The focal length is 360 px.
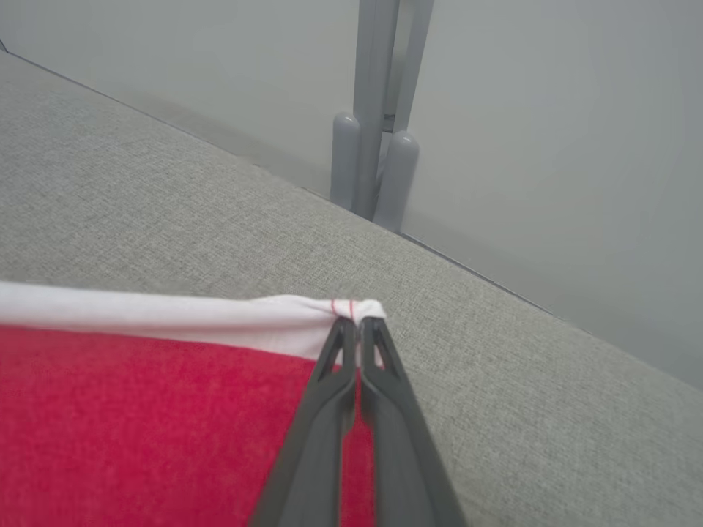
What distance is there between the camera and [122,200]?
0.641 feet

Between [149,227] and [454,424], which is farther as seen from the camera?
[149,227]

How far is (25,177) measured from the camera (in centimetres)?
20.2

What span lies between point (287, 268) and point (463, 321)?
8.6 cm

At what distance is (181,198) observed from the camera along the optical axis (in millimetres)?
200

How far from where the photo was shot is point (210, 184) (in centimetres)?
20.8

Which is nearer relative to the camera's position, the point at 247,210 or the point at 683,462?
the point at 683,462

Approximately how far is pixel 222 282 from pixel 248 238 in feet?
0.096

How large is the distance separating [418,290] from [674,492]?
0.402 feet

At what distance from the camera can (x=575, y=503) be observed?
0.116 meters

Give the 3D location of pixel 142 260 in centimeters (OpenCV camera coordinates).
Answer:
(-9.9, -0.1, 16.9)

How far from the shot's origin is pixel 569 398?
5.41 inches

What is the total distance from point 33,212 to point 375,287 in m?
0.180

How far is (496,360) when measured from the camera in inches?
5.80

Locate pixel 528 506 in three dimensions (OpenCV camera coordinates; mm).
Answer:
(61, 83, 114)

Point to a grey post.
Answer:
[371, 109]

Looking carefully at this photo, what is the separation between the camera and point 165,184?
20.8 centimetres

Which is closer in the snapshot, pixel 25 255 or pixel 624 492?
pixel 624 492
